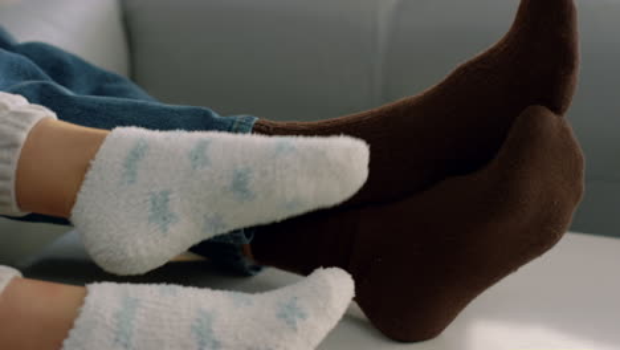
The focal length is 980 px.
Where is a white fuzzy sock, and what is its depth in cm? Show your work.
Position in the image: (204, 188)
Edges: (72, 215), (368, 154)
Size in the image = √((368 − 72)² + (215 − 154)²) = 302 px
Actual size ≈ 23.9 cm
Depth = focal length × actual size ÷ size in the image = 980 × 23.9 ÷ 302 = 77.6 cm
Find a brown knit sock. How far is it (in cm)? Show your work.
Position in the image: (443, 232)
Edges: (260, 261), (580, 174)
Size in the image = √((580 − 260)² + (261 − 174)²) = 332 px
Actual size ≈ 27.9 cm
Depth = focal length × actual size ÷ size in the image = 980 × 27.9 ÷ 332 = 82.4 cm
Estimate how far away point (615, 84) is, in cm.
120.3
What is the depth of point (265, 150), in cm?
76.0
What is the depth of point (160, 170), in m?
0.781
